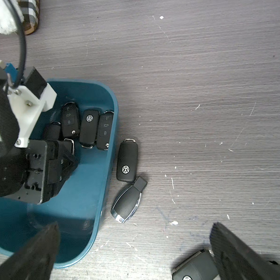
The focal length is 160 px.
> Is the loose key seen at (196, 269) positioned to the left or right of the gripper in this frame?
right
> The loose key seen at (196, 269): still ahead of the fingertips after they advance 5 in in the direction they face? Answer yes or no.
no
